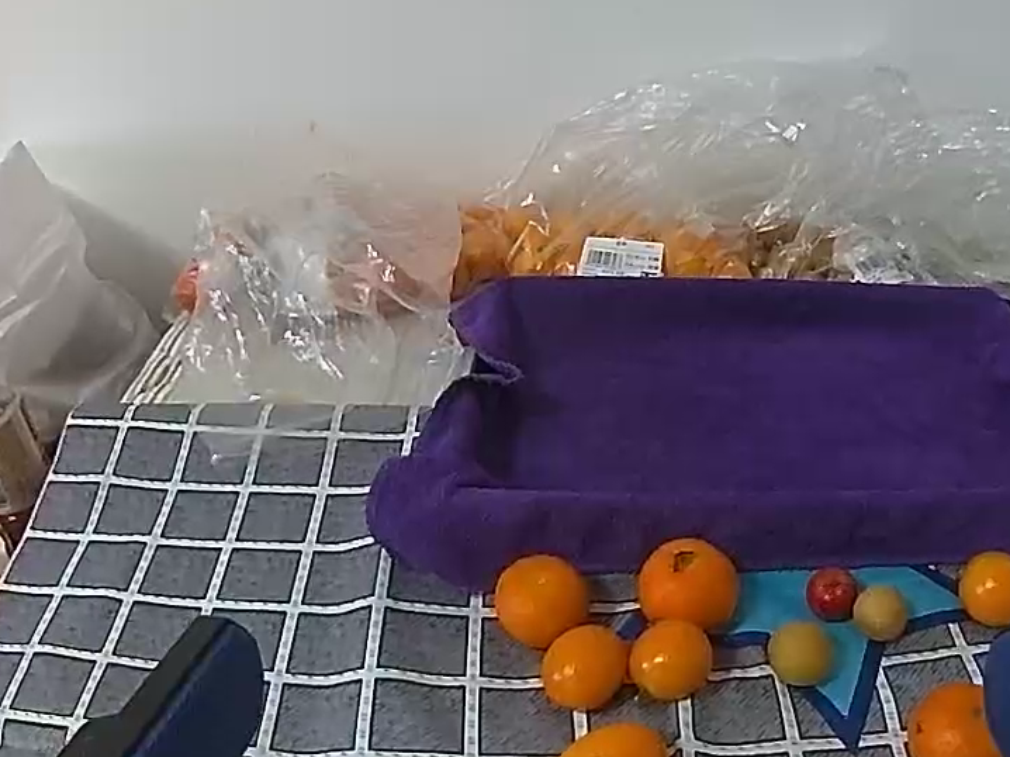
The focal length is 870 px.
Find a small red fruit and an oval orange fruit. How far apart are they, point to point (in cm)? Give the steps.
Small red fruit: pixel (832, 591), depth ≈ 35.7 cm
Oval orange fruit: pixel (691, 579), depth ≈ 34.4 cm
Gap in the image plane ≈ 6.3 cm
Depth gap = 35.7 - 34.4 = 1.3 cm
Total distance = √(gap in the image plane² + depth gap²) = √(6.3² + 1.3²) = 6.4 cm
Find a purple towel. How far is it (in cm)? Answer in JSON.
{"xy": [799, 425], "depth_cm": 47.1}
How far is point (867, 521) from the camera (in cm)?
37.8
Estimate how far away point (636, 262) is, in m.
0.580
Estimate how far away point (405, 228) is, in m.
0.556
